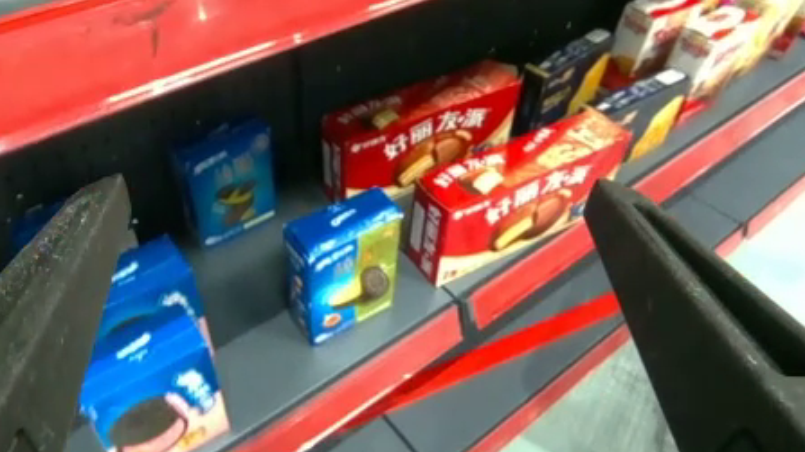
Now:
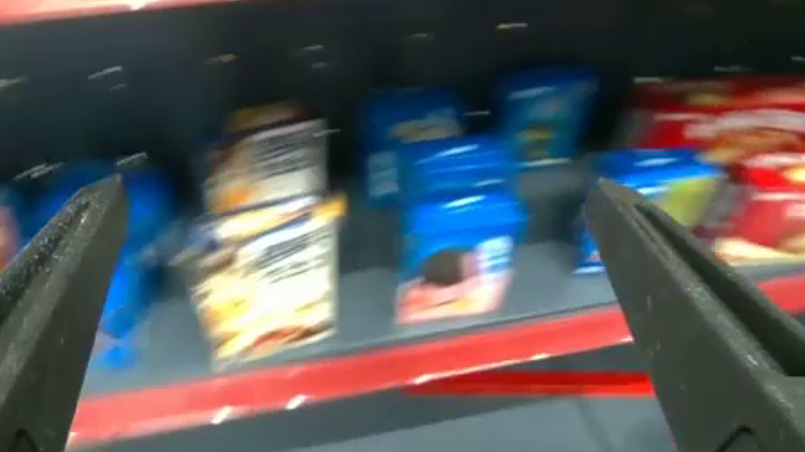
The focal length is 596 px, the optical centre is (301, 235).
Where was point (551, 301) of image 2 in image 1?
[291, 386]
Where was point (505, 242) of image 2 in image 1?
[199, 371]
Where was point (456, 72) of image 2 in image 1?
[127, 160]
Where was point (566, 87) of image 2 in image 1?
[246, 144]
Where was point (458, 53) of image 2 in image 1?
[118, 141]
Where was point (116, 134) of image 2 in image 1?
out of view
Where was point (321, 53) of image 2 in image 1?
out of view
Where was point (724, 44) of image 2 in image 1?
[394, 52]
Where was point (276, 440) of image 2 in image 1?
out of view
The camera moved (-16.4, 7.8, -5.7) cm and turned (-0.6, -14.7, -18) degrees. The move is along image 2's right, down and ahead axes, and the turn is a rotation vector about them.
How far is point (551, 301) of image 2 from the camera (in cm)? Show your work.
Same point in image 1: (291, 386)
Lens distortion: small
Without the rotation = (291, 386) rotated by (0.6, 14.7, 18) degrees = (397, 396)
Shift in x = 397 - 551 = -154 px
Pixels from centre = 397 - 301 = 96 px
Depth = (focal length · move right - pixels from centre · move ahead) / shift = (596 · (-16.4) - 96 · (-5.7)) / (-154) = (-9774.4 - (-547.2)) / (-154) = -9227.2 / (-154) = 59.9 cm
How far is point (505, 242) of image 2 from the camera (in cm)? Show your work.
Same point in image 1: (199, 371)
Lens distortion: small
Without the rotation = (199, 371) rotated by (0.6, 14.7, 18) degrees = (315, 348)
Shift in x = 315 - 505 = -190 px
Pixels from centre = 315 - 301 = 14 px
Depth = (focal length · move right - pixels from centre · move ahead) / shift = (596 · (-16.4) - 14 · (-5.7)) / (-190) = (-9774.4 - (-79.8)) / (-190) = -9694.6 / (-190) = 51.0 cm
